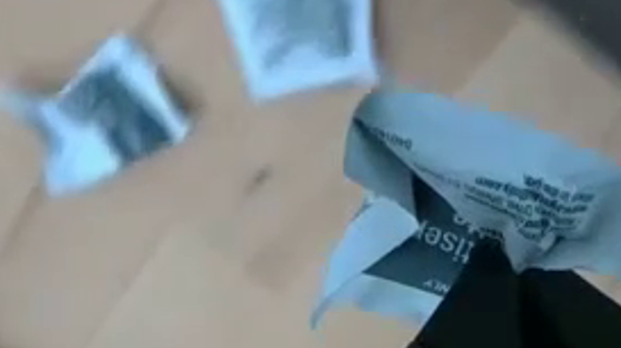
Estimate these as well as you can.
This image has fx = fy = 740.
> At which pixel can you see a crumpled white packet, and how far away, in centimeters?
(x=481, y=208), 10.6 cm
> Find the real distance, not the image one, between the point at (x=169, y=305) and the point at (x=535, y=292).
22.2 cm
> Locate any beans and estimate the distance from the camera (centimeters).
No beans in view, so I can't say.
